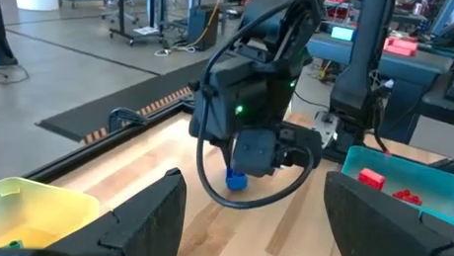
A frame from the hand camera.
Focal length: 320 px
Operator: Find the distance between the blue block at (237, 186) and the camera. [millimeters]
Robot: 496 millimeters
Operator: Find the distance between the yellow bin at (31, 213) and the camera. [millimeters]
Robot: 375 millimeters
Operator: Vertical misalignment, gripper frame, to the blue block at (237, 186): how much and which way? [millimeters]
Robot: 198 millimeters down
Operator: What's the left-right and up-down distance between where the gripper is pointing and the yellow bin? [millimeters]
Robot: 244 millimeters left; 167 millimeters down
